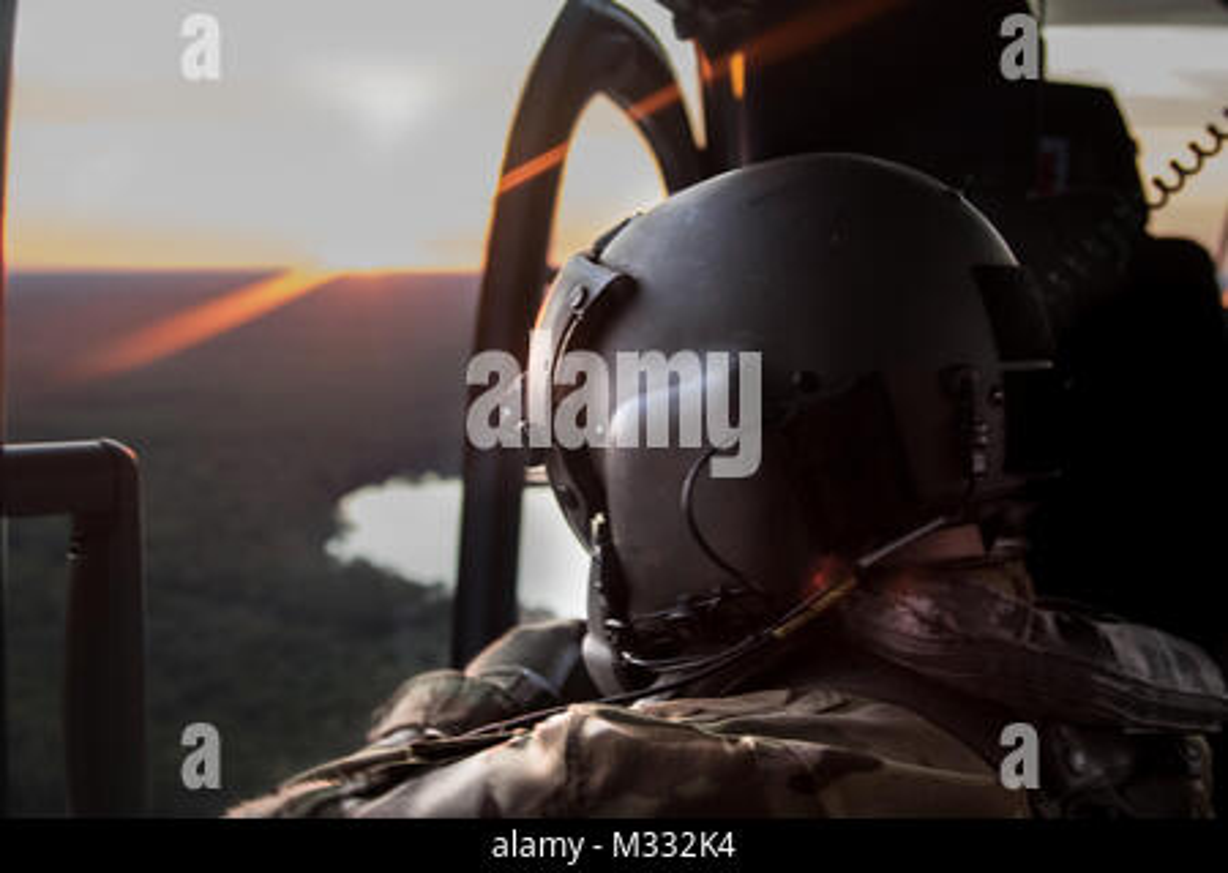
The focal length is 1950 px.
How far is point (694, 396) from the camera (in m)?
0.971
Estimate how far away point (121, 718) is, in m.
1.073
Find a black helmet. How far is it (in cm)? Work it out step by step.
Pixel: (833, 396)
Opposite edges: (588, 658), (964, 200)
Span in the image = √((964 − 588)² + (658 − 200)²) = 593 px
Actual span ≈ 30.0 cm
Distance from the camera = focal length × actual span ÷ span in the image = 1950 × 30.0 ÷ 593 = 98.7 cm
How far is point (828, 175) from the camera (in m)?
1.013
